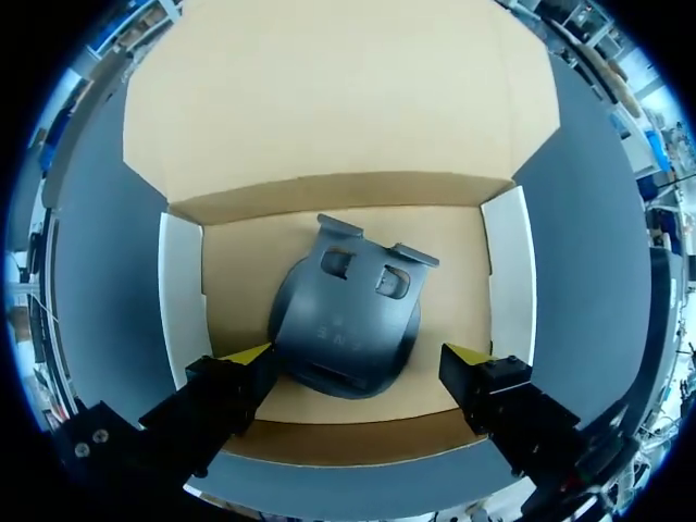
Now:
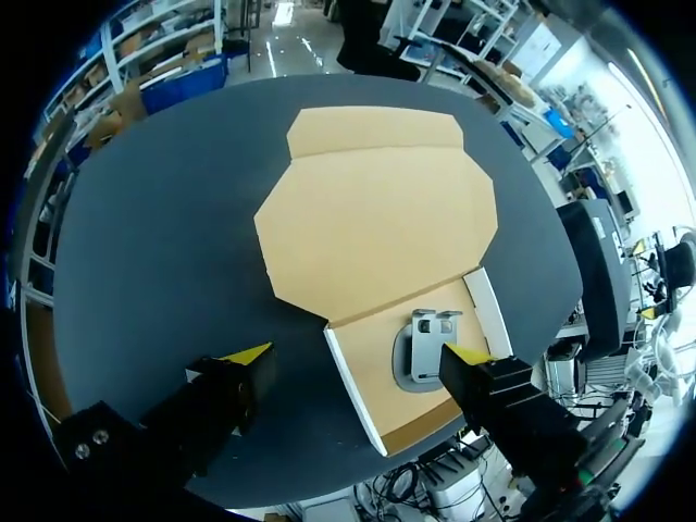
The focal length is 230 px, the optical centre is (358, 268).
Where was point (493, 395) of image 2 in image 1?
on the gripper
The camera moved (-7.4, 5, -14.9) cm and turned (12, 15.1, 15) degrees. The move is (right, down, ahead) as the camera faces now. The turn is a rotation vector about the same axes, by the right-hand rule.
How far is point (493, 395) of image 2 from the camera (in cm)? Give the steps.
In image 1: it moves with the camera, so can't triangulate
Depth by eye ≈ 5.8 cm
